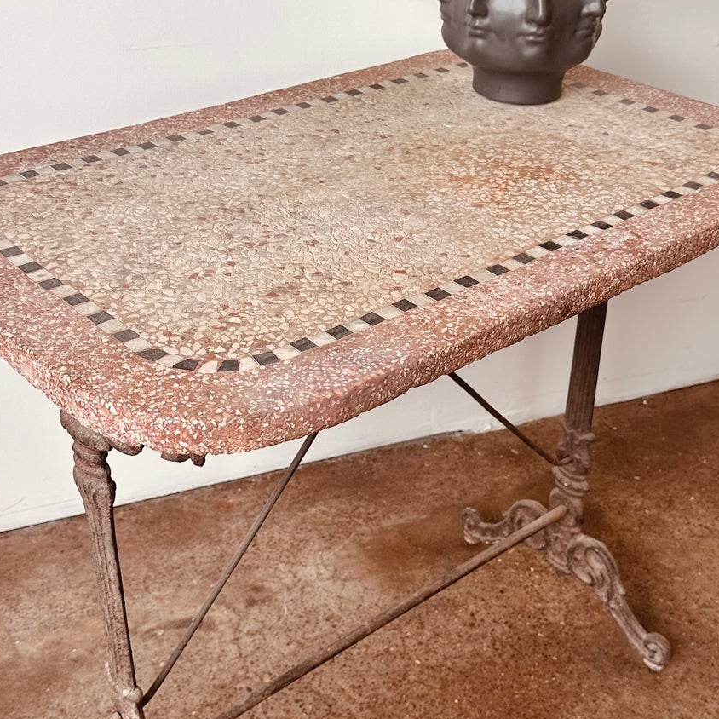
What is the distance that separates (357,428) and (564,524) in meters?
0.57

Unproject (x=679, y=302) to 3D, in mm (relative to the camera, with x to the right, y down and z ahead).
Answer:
(777, -138, 2767)

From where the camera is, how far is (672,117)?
1.74 metres

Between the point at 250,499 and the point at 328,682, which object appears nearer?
the point at 328,682

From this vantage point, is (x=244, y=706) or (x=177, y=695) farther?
(x=177, y=695)

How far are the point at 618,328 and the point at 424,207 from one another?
54.5 inches

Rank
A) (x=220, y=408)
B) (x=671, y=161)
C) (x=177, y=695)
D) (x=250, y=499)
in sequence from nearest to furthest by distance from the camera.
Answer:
1. (x=220, y=408)
2. (x=671, y=161)
3. (x=177, y=695)
4. (x=250, y=499)

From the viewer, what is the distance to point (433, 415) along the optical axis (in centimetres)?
263

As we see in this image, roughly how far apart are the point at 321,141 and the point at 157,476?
1029 mm

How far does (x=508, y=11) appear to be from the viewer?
1.63 metres

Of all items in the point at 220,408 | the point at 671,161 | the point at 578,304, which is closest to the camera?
the point at 220,408

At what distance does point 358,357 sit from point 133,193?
503mm

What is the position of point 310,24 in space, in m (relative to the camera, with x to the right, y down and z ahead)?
(-0.09, -0.62, 2.14)

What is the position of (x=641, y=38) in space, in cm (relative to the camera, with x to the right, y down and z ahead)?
(59, -68, 242)

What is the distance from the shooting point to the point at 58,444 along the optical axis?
7.62ft

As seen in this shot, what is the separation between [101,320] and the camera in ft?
3.94

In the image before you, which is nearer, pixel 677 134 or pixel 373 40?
pixel 677 134

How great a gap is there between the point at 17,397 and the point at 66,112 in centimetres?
56

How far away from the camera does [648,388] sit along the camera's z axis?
286 cm

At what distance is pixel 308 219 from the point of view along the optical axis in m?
1.43

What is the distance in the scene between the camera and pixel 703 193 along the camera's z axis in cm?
149

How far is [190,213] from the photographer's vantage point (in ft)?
4.74

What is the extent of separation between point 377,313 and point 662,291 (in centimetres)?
167
